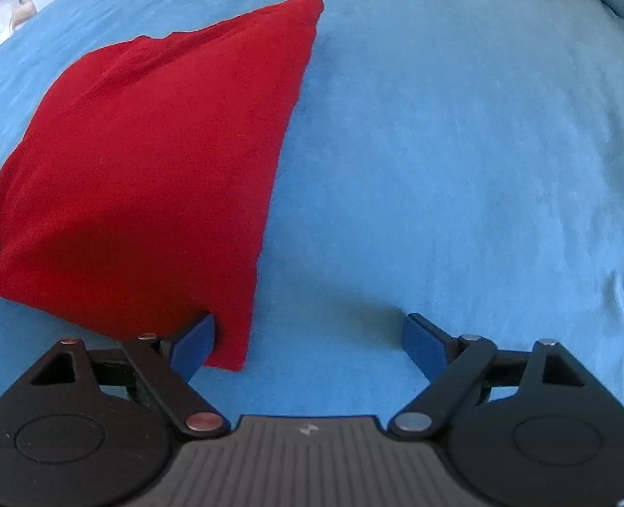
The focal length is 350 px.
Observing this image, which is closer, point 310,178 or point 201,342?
point 201,342

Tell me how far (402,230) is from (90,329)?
0.165 m

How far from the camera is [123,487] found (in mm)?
39

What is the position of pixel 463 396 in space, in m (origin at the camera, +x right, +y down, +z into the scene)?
(0.033, 0.031, 0.067)

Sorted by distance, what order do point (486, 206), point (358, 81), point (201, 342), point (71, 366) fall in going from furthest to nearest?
1. point (358, 81)
2. point (486, 206)
3. point (201, 342)
4. point (71, 366)

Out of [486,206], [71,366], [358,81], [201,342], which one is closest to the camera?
[71,366]

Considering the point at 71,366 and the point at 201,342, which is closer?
the point at 71,366

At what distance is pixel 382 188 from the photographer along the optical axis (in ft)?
0.636

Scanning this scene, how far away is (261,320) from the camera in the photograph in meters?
0.157

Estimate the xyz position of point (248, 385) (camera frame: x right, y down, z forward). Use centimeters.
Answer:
(-2.7, 5.7, 14.2)

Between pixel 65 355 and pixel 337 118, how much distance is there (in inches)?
8.35

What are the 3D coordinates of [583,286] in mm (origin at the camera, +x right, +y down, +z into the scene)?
(150, 19, 153)

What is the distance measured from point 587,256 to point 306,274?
6.53 inches

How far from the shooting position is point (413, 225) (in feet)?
0.590

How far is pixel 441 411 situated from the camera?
6.2 centimetres

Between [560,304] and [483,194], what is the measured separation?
0.079 meters

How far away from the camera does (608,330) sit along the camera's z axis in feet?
0.451

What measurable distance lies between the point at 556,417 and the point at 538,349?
0.033 meters

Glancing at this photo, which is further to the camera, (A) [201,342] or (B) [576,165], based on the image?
(B) [576,165]

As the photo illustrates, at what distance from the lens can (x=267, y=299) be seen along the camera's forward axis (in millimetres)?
162

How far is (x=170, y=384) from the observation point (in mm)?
72

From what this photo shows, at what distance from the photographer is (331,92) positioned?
246 millimetres

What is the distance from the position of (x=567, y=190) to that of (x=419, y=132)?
0.111m
